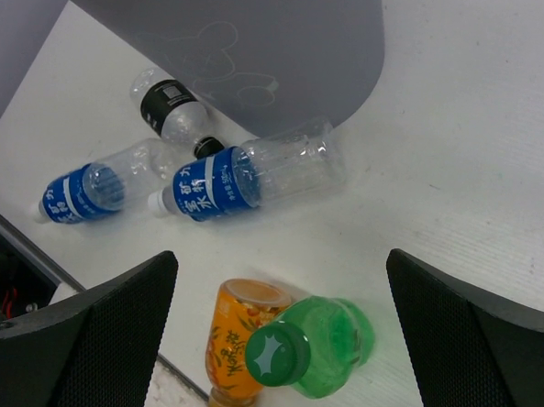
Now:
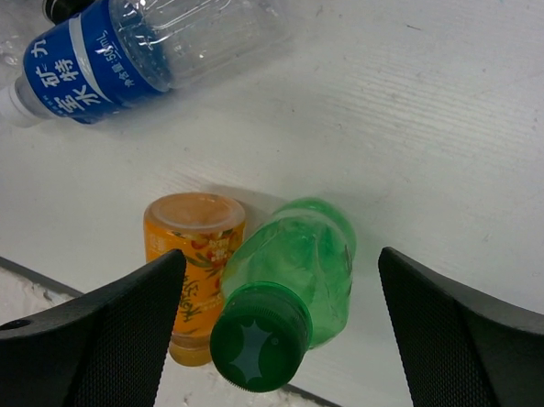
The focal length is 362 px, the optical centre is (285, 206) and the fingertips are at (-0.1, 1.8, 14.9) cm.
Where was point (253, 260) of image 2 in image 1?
[283, 315]
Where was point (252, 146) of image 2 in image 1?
[307, 254]
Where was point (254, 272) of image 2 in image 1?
[282, 319]
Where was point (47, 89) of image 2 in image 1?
[182, 195]
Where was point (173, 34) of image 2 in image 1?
[267, 172]
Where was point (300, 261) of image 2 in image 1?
[315, 320]
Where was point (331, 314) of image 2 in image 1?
[330, 363]
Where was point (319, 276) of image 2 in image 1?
[326, 332]
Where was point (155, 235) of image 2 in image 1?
[224, 300]
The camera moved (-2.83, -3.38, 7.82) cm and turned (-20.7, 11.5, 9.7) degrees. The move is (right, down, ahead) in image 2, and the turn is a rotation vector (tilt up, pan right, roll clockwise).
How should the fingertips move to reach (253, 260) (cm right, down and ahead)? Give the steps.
In image 1: (283, 315)
Lens distortion: small
Corrected for the turn = (283, 315) rotated by (20.7, -11.5, -9.7) degrees = (218, 187)
Disparity in y = 187 - 260 = -73 px
Pixels from centre = 187 - 206 = -19 px
Depth = (focal length * move down - pixels from centre * move ahead) / disparity = (362 * (-3.38) - (-19) * 7.82) / (-73) = (-1223.56 - (-148.58)) / (-73) = -1074.98 / (-73) = 14.7 cm
Right of the camera = (x - centre x) * depth / focal length = (253 - 285) * 14.7 / 362 = -1.3 cm
Down from the camera = (y - centre y) * depth / focal length = (260 - 206) * 14.7 / 362 = 2.2 cm
From the fingertips = (right, down, depth) - fingertips = (-1.3, 2.2, 14.7) - (-0.1, 1.8, 14.9) = (-1.2, 0.4, -0.2) cm
If I closed now, would that point be between the fingertips? yes
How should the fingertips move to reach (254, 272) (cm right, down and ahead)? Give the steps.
In image 1: (282, 319)
Lens distortion: small
Corrected for the turn = (282, 319) rotated by (20.7, -11.5, -9.7) degrees = (217, 191)
Disparity in y = 191 - 272 = -81 px
Pixels from centre = 191 - 206 = -15 px
Depth = (focal length * move down - pixels from centre * move ahead) / disparity = (362 * (-3.38) - (-15) * 7.82) / (-81) = (-1223.56 - (-117.3)) / (-81) = -1106.26 / (-81) = 13.7 cm
Right of the camera = (x - centre x) * depth / focal length = (254 - 285) * 13.7 / 362 = -1.2 cm
Down from the camera = (y - centre y) * depth / focal length = (272 - 206) * 13.7 / 362 = 2.5 cm
From the fingertips = (right, down, depth) - fingertips = (-1.2, 2.5, 13.7) - (-0.1, 1.8, 14.9) = (-1.1, 0.7, -1.2) cm
If I closed now, would that point be between the fingertips? yes
